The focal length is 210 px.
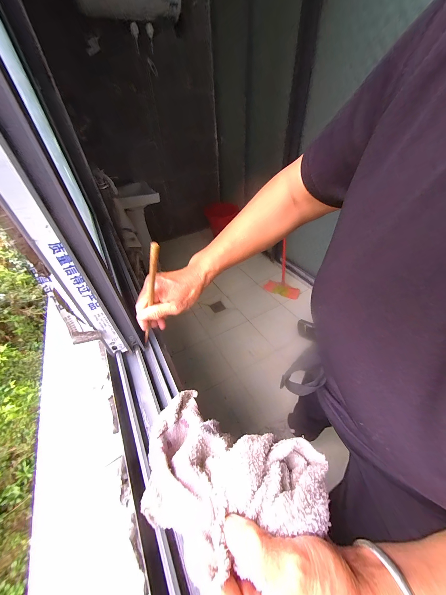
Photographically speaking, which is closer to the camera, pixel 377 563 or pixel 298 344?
pixel 377 563

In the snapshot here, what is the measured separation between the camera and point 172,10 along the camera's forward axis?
1.539 meters

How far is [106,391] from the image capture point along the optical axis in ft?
1.085

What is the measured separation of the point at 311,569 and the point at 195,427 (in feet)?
0.528

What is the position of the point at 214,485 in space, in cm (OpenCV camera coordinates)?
(-0.7, 16.5, 18.6)

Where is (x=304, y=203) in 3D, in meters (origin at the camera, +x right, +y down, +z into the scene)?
(0.114, -0.133, 0.297)

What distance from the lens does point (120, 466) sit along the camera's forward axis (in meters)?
0.259

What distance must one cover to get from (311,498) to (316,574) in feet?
0.150

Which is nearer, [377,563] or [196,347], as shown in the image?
[377,563]

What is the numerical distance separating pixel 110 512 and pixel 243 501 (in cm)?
17.3

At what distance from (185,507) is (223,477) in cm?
3.9

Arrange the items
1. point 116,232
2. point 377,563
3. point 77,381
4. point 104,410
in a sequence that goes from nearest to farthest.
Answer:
point 377,563 < point 104,410 < point 77,381 < point 116,232

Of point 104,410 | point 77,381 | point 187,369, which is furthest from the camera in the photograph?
point 187,369

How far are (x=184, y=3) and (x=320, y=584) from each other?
2903 mm

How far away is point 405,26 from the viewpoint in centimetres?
33.6

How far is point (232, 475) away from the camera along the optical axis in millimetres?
187

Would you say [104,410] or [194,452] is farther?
[104,410]

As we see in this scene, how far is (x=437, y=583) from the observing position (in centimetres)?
16.1

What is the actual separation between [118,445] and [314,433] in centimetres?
81.5

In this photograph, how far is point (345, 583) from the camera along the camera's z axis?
145mm

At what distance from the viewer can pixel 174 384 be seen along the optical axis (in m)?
0.367

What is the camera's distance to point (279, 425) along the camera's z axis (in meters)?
0.991

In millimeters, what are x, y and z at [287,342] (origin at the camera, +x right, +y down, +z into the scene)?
(410, 288, 1340)
